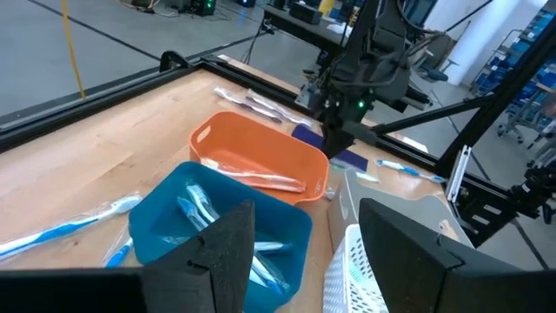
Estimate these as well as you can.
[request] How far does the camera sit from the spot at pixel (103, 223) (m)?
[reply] ~0.326 meters
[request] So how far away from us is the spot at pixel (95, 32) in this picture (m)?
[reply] ~2.747 meters
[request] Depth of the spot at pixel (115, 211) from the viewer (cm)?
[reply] ~34.0 centimeters
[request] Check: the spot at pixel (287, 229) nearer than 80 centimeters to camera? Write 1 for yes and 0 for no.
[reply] 1
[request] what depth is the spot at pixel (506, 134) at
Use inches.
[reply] ~180.1 inches
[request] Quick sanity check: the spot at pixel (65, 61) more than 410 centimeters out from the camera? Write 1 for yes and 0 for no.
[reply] 0
